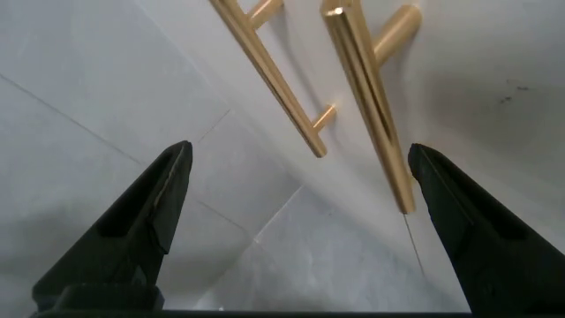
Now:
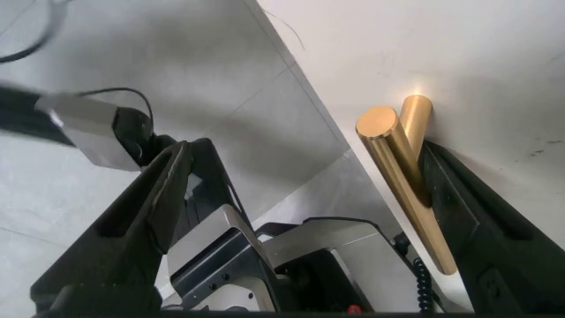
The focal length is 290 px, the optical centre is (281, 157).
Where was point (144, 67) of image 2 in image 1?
out of view
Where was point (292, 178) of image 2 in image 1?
[200, 283]
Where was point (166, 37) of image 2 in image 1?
out of view
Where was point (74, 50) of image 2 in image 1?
out of view
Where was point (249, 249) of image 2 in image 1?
out of view
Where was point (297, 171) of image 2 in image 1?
[203, 275]
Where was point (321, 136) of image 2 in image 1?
[221, 234]
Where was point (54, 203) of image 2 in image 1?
out of view
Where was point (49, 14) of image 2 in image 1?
out of view
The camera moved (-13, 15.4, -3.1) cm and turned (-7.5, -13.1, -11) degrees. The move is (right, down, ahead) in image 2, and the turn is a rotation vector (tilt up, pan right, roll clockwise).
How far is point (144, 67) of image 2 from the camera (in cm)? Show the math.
Match in image 1: out of view, so can't triangulate
Estimated depth ~ 60.3 cm
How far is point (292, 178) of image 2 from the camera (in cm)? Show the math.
Match in image 1: (200, 283)
Lens distortion: small
Without the rotation = (200, 283) rotated by (7.5, 13.1, 11) degrees = (253, 226)
Parallax in y = 226 - 178 = 48 px
Pixels from centre = 226 - 157 = 69 px
Depth = (focal length * move down - pixels from centre * move ahead) / parallax = (290 * 15.4 - 69 * (-3.1)) / 48 = (4466 - (-213.9)) / 48 = 4679.9 / 48 = 97.5 cm
